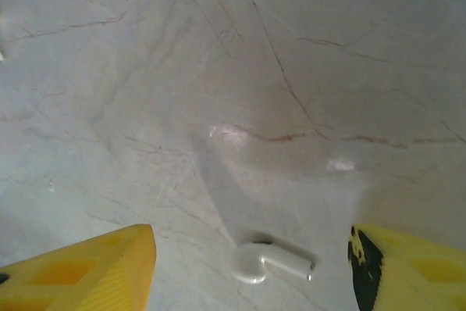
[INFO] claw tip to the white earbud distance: 3.7 cm
